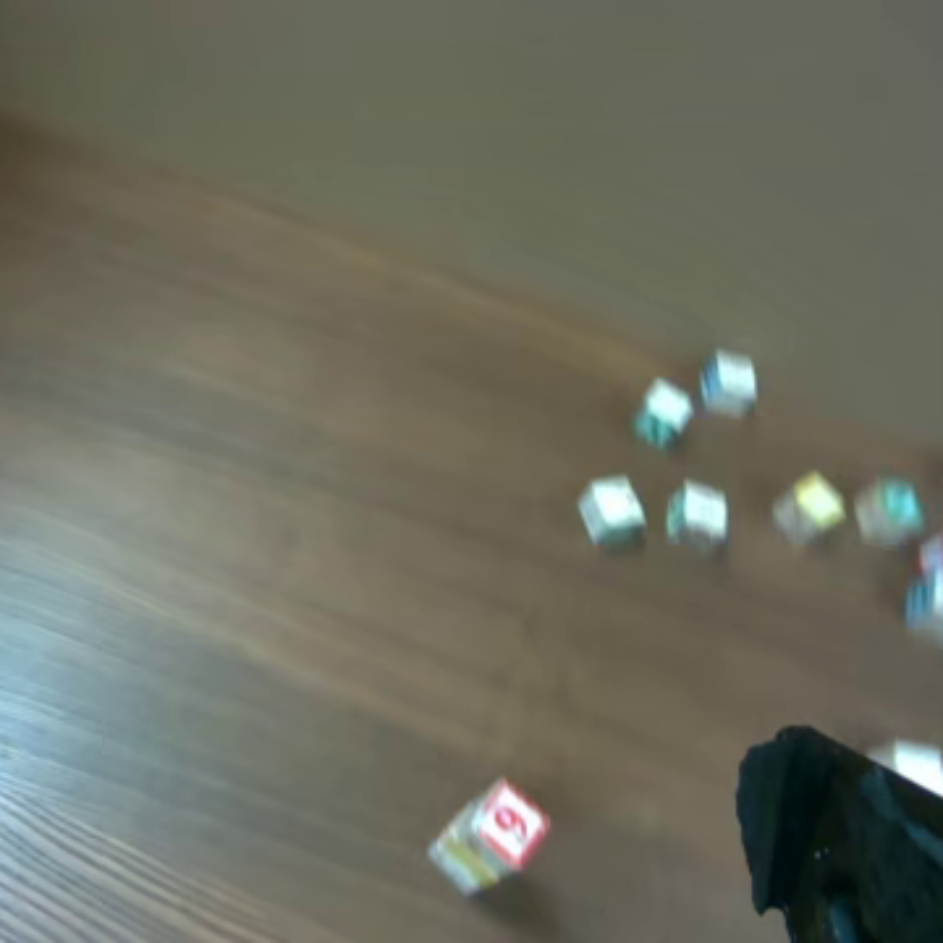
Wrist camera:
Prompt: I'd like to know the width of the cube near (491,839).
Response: 3.8 centimeters

